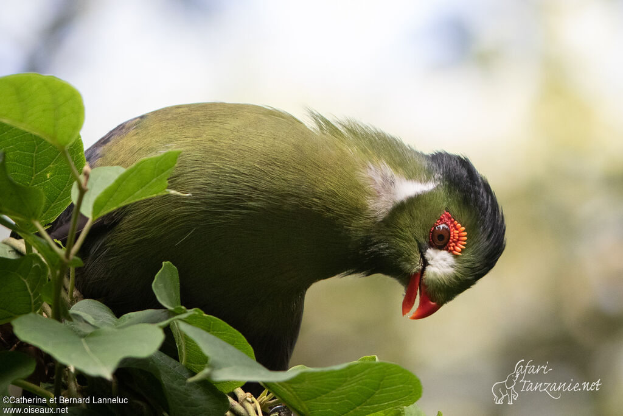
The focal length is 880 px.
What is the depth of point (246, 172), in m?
0.326
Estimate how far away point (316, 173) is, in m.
0.330
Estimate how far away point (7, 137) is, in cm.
24.1
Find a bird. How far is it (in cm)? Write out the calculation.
Location: (286, 218)
Opposite edges: (58, 218), (504, 218)
Apparent span = 504 − 58 = 446 px
Physical span ≈ 17.0 cm
Depth = focal length × physical span / apparent span = 880 × 17.0 / 446 = 33.5 cm
